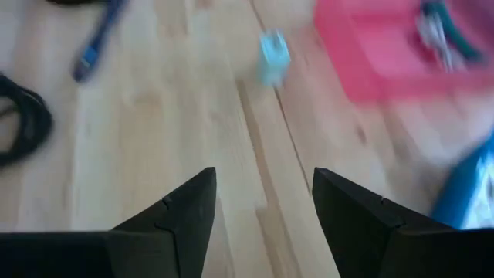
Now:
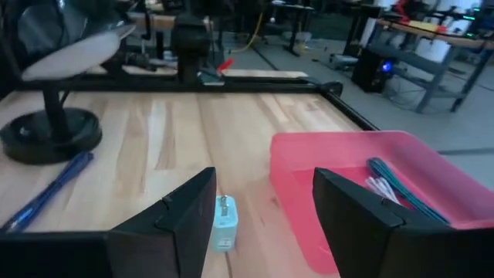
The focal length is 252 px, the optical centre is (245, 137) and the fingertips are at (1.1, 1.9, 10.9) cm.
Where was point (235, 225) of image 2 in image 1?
[283, 65]
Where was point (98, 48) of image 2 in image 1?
out of view
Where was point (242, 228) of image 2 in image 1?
[290, 69]
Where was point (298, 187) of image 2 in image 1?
[352, 32]
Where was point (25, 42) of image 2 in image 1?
out of view
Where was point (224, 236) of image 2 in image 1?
[274, 72]
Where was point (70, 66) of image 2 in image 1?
out of view
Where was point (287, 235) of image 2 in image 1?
[331, 75]
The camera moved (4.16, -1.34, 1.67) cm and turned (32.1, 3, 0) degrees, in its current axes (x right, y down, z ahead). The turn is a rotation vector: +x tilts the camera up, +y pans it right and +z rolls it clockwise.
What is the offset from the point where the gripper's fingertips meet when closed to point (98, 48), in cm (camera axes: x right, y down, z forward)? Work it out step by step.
Match in image 1: out of view, so can't triangulate
Depth by eye ~ 26.2 cm
Right of the camera ~ -15.5 cm
Down from the camera ~ -9.4 cm
Offset = (right, down, depth) - fingertips = (-15.5, -9.4, 26.2) - (1.1, 1.9, 10.9) = (-16.6, -11.3, 15.3) cm
Between the fingers? no
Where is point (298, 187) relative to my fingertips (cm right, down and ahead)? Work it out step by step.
Match in image 1: (352, 32)
Lens distortion: small
With the camera's turn undone = (352, 32) rotated by (-32.1, -3, 0) degrees = (330, 180)
Disparity in x = 330 - 298 = 32 px
Pixels from centre = 330 - 245 = 85 px
Depth = (focal length * move right - pixels from centre * move ahead) / disparity = (252 * 4.16 - 85 * 1.67) / 32 = (1048.32 - 141.95) / 32 = 906.37 / 32 = 28.3 cm
Right of the camera = (x - centre x) * depth / focal length = (298 - 245) * 28.3 / 252 = 6.0 cm
Down from the camera = (y - centre y) * depth / focal length = (187 - 137) * 28.3 / 252 = 5.6 cm
Offset = (right, down, depth) - fingertips = (6.0, 5.6, 28.3) - (1.1, 1.9, 10.9) = (4.9, 3.7, 17.4) cm
Between the fingers? no
